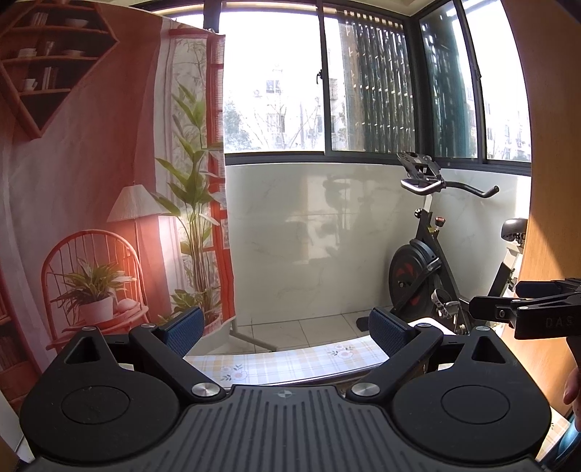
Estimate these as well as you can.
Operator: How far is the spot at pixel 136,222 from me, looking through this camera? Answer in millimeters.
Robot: 906 mm or so.
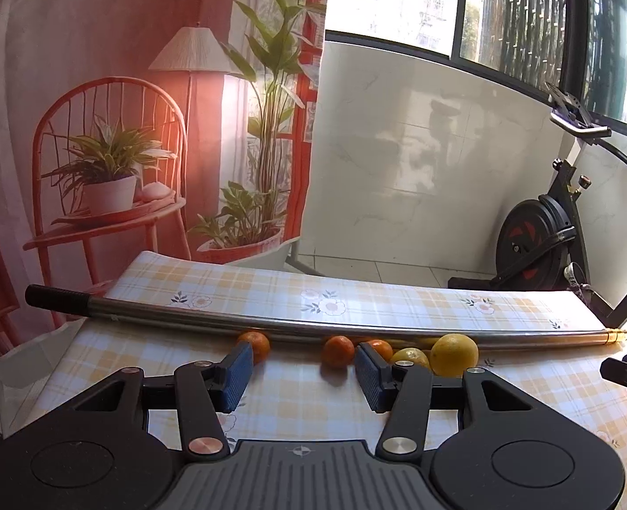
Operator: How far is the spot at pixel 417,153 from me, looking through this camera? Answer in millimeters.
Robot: 1371 mm or so.
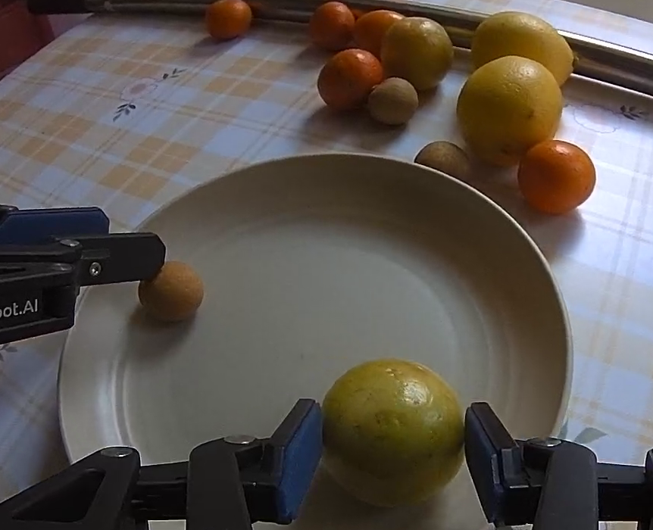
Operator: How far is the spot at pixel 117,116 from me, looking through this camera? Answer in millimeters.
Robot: 379 mm or so.
